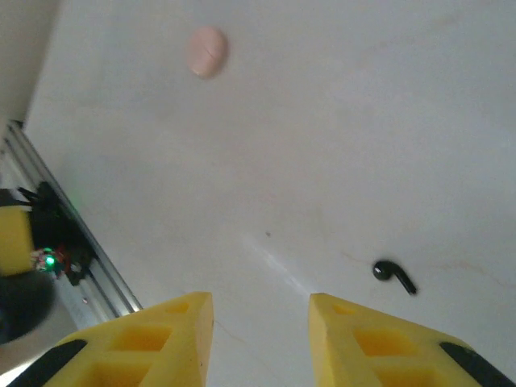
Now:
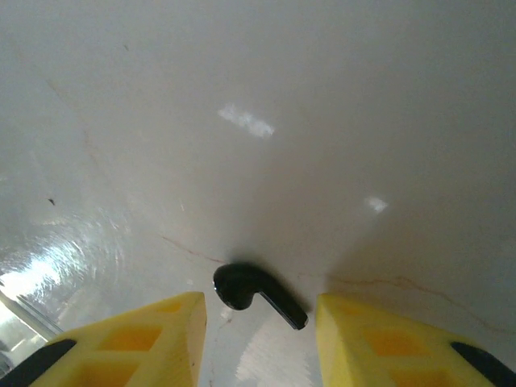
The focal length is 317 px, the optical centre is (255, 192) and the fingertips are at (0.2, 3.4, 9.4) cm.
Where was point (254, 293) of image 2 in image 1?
[393, 273]
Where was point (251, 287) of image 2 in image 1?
[392, 269]
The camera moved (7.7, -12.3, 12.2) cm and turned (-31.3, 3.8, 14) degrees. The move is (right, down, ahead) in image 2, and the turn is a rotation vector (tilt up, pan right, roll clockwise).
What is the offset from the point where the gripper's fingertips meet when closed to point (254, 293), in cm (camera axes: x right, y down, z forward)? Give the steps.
In image 1: (393, 273)
Lens distortion: small
Without the rotation = (393, 273) rotated by (31.3, -3.8, -14) degrees = (367, 62)
Disparity in y = 62 - 293 = -231 px
Pixels from centre = 62 - 192 = -130 px
Depth = (focal length × move down - pixels from centre × move ahead) / disparity = (317 × (-12.3) - (-130) × 12.2) / (-231) = (-3899.1 - (-1586)) / (-231) = -2313.1 / (-231) = 10.0 cm
Right of the camera = (x - centre x) × depth / focal length = (254 - 255) × 10.0 / 317 = 0.0 cm
Down from the camera = (y - centre y) × depth / focal length = (293 - 192) × 10.0 / 317 = 3.2 cm
From the fingertips = (right, down, depth) - fingertips = (0.0, 3.2, 10.0) - (0.2, 3.4, 9.4) = (-0.2, -0.2, 0.6) cm
If I closed now, would that point be between the fingertips? maybe
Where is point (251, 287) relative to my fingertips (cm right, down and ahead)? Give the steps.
In image 1: (392, 269)
Lens distortion: small
Without the rotation = (392, 269) rotated by (31.3, -3.8, -14) degrees = (366, 58)
Disparity in y = 58 - 287 = -229 px
Pixels from centre = 58 - 192 = -134 px
Depth = (focal length × move down - pixels from centre × move ahead) / disparity = (317 × (-12.3) - (-134) × 12.2) / (-229) = (-3899.1 - (-1634.8)) / (-229) = -2264.3 / (-229) = 9.9 cm
Right of the camera = (x - centre x) × depth / focal length = (251 - 255) × 9.9 / 317 = -0.1 cm
Down from the camera = (y - centre y) × depth / focal length = (287 - 192) × 9.9 / 317 = 3.0 cm
From the fingertips = (right, down, depth) - fingertips = (-0.1, 3.0, 9.9) - (0.2, 3.4, 9.4) = (-0.3, -0.4, 0.5) cm
If I closed now, would that point be between the fingertips? maybe
